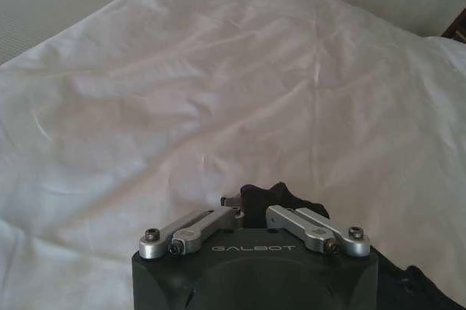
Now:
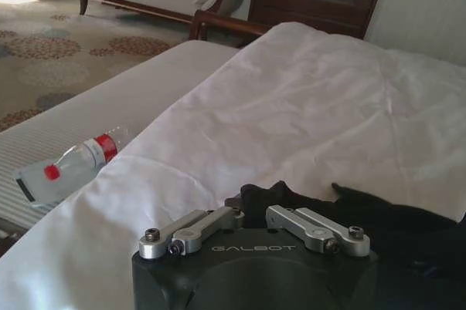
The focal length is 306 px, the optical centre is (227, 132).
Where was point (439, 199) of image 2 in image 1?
[348, 211]
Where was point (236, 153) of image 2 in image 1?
[87, 152]
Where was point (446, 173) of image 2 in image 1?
[361, 171]
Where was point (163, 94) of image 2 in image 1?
[43, 28]
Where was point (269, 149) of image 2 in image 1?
[144, 142]
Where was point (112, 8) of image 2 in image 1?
out of view
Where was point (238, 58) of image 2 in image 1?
out of view
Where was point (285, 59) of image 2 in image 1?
out of view
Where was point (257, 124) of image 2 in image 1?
[138, 98]
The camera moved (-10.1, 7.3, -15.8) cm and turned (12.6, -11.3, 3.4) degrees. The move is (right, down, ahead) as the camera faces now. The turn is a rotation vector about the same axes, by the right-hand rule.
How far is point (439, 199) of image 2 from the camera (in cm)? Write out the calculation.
Match in image 1: (348, 211)
Lens distortion: small
Corrected for the turn = (348, 211) rotated by (-12.6, 11.3, -3.4) degrees = (449, 292)
Shift in y = 292 - 199 = 93 px
Pixels from centre = 292 - 132 = 160 px
Depth = (focal length · move down - pixels from centre · move ahead) / shift = (306 · 7.3 - 160 · (-15.8)) / 93 = (2233.8 - (-2528)) / 93 = 4761.8 / 93 = 51.2 cm
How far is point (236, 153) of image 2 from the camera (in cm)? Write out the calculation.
Match in image 1: (87, 152)
Lens distortion: small
Corrected for the turn = (87, 152) rotated by (-12.6, 11.3, -3.4) degrees = (154, 225)
Shift in x = 154 - 236 = -82 px
Pixels from centre = 154 - 227 = -73 px
Depth = (focal length · move right - pixels from centre · move ahead) / shift = (306 · (-10.1) - (-73) · (-15.8)) / (-82) = (-3090.6 - 1153.4) / (-82) = -4244 / (-82) = 51.8 cm
